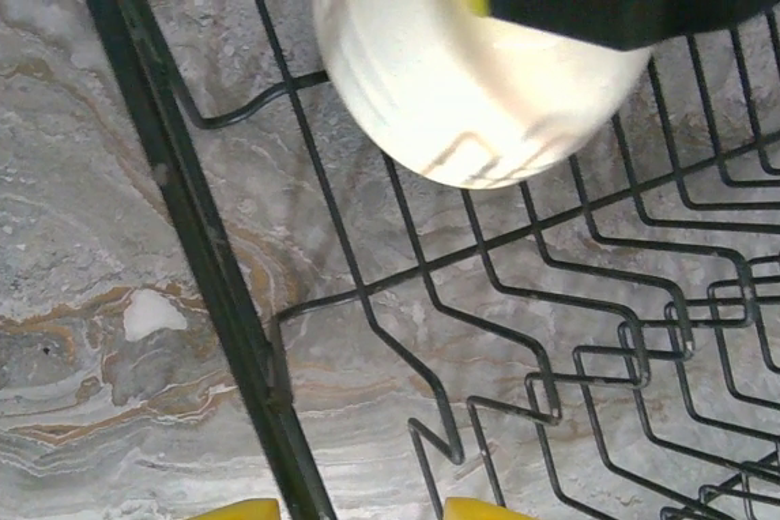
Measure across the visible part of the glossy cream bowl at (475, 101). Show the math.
Real size ≈ 8.6 cm
Edges: (322, 57), (596, 129)
Size in the image = sqrt((596 - 322)^2 + (129 - 57)^2) = 283 px
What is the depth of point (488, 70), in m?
0.140
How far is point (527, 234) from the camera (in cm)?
23.6
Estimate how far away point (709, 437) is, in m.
0.275
